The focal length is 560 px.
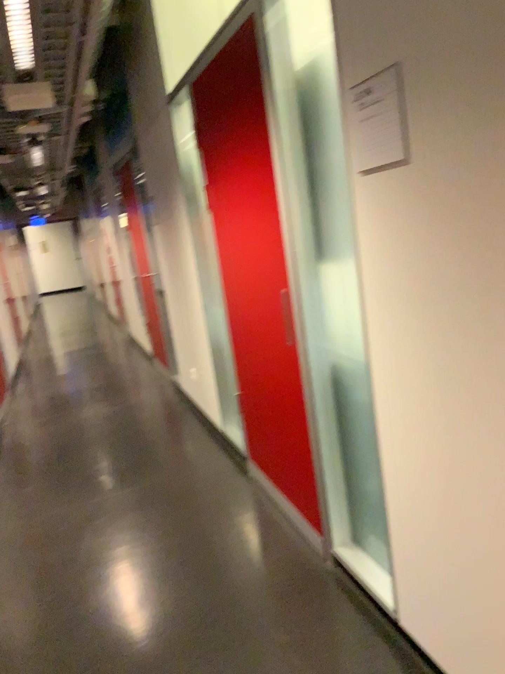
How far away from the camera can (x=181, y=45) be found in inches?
133

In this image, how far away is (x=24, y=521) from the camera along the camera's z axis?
300 centimetres

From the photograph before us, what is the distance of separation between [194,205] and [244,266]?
1.00 metres

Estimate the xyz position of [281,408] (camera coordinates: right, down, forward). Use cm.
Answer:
(14, 36, 256)

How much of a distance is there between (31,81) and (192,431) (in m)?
2.41

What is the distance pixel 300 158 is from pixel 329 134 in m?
0.14

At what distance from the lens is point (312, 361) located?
2113mm

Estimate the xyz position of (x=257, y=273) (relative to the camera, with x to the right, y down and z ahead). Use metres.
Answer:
(0.03, -0.25, 2.53)

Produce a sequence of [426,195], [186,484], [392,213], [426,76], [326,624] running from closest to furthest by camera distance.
1. [426,76]
2. [426,195]
3. [392,213]
4. [326,624]
5. [186,484]

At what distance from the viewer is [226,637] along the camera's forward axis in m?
1.95

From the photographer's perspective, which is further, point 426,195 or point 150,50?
point 150,50

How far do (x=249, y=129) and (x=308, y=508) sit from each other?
5.44 feet

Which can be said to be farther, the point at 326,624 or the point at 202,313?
the point at 202,313

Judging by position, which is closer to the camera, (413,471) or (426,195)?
(426,195)

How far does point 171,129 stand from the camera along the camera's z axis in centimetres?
355

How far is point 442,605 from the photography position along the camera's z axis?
1.57 m

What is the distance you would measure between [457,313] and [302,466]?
1.41m

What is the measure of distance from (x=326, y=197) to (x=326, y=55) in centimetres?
45

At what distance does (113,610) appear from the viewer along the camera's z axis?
85.7 inches

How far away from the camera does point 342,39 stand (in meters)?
1.55

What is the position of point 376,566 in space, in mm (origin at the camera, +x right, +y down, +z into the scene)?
(444, 841, 1988)

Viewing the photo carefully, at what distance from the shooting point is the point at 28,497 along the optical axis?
3270mm

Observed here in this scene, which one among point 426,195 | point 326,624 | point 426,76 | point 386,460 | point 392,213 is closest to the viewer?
point 426,76
